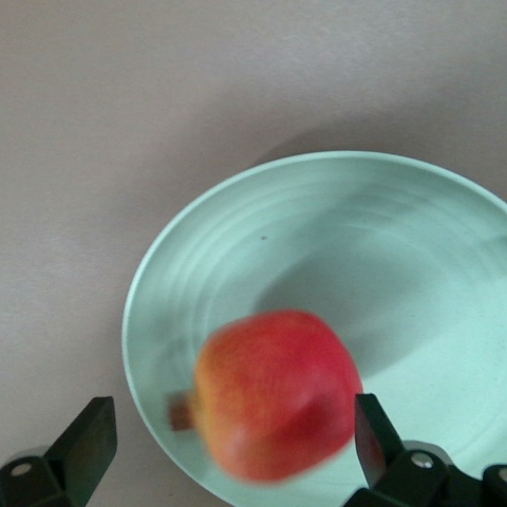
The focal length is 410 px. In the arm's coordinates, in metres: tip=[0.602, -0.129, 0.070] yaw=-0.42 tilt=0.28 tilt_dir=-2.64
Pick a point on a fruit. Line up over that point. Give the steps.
Fruit: at (267, 406)
Spot straight below the gripper: (238, 395)
Gap right in the image ≈ 0.013 m
Gap up in the image ≈ -0.002 m
Image right, in the arm's axes = (cos(yaw), sin(yaw)) = (cos(-0.42), sin(-0.42)) = (0.913, -0.408)
Image up, in the arm's axes = (-sin(yaw), cos(yaw)) = (0.408, 0.913)
Move = gap right × image right + gap up × image up = 0.013 × (0.913, -0.408) + (-0.002) × (0.408, 0.913) = (0.011, -0.007) m
Goal = tip + move = (0.602, -0.129) + (0.011, -0.007) = (0.613, -0.136) m
Distance to move = √(0.011² + (-0.007)²) = 0.013 m
Lined up already (within 0.02 m)? 0.013 < 0.02, so yes
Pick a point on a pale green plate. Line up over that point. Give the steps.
Pale green plate: at (448, 300)
Spot straight below the gripper: (238, 395)
Gap right in the image ≈ 0.098 m
Gap up in the image ≈ 0.016 m
Image right, in the arm's axes = (cos(yaw), sin(yaw)) = (cos(-0.42), sin(-0.42)) = (0.913, -0.408)
Image up, in the arm's axes = (-sin(yaw), cos(yaw)) = (0.408, 0.913)
Move = gap right × image right + gap up × image up = 0.098 × (0.913, -0.408) + 0.016 × (0.408, 0.913) = (0.096, -0.025) m
Goal = tip + move = (0.602, -0.129) + (0.096, -0.025) = (0.698, -0.154) m
Distance to move = √(0.096² + (-0.025)²) = 0.099 m
Lined up already (within 0.02 m)? 0.099 ≥ 0.02, so no
